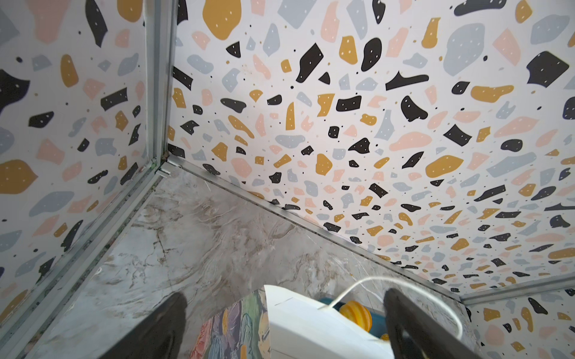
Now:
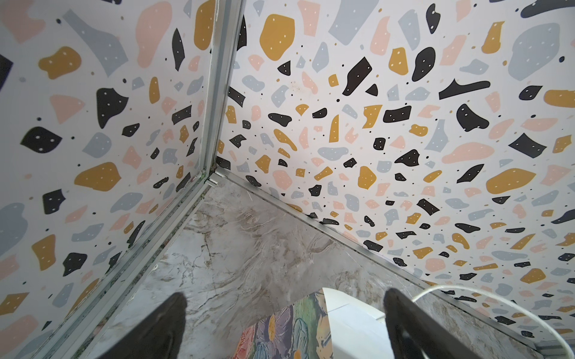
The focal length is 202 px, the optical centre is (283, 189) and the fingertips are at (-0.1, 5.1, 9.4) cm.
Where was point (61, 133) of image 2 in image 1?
out of view
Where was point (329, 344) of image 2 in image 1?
[268, 338]
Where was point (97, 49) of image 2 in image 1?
out of view
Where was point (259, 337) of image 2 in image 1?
[215, 331]
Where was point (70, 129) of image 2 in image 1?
out of view
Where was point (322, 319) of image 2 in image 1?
[263, 315]
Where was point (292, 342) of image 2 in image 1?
[240, 337]
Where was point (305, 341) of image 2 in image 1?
[249, 336]
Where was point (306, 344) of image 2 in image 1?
[250, 339]
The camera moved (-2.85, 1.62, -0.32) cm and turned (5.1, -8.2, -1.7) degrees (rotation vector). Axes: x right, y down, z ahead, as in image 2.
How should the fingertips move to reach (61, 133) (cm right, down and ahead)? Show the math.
Same point in image 1: out of view, so can't triangulate
Estimated depth: about 19.8 cm
Right of the camera: about -21.8 cm
Down from the camera: about -5.2 cm
Offset = (right, down, depth) - fingertips = (-21.8, -5.2, 19.8) - (-0.1, 5.1, 9.4) = (-21.7, -10.3, 10.4) cm
Would closing now pinch that exact spot? no
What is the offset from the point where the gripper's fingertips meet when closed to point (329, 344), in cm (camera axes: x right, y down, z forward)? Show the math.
Same point in image 1: (268, 338)
Lens distortion: small
Corrected for the turn = (268, 338) rotated by (-5.1, 8.2, 1.7) degrees = (292, 367)
Disparity in x = 292 - 329 = -37 px
Pixels from centre = 292 - 283 = 9 px
Depth = (focal length * move right - pixels from centre * move ahead) / disparity = (202 * (-2.85) - 9 * (-0.32)) / (-37) = (-575.7 - (-2.88)) / (-37) = -572.82 / (-37) = 15.5 cm
Right of the camera: about 3.5 cm
Down from the camera: about 11.1 cm
Offset = (right, down, depth) - fingertips = (3.5, 11.1, 15.5) - (-0.1, 5.1, 9.4) = (3.6, 6.0, 6.1) cm
Would closing now pinch that exact spot? no
